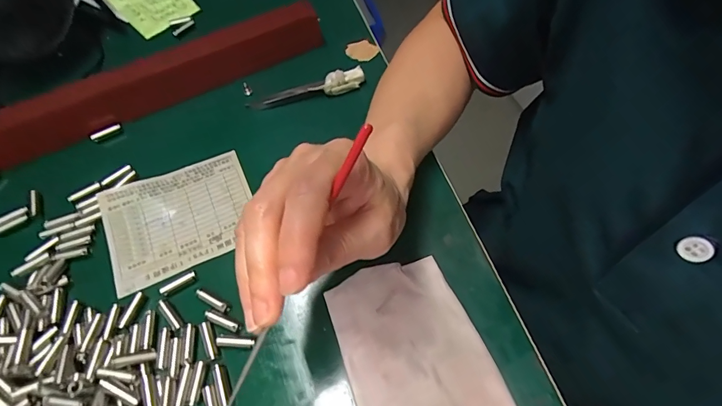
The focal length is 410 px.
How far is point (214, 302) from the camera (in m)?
0.269
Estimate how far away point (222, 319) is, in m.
0.262
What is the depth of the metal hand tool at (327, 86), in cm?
36.3
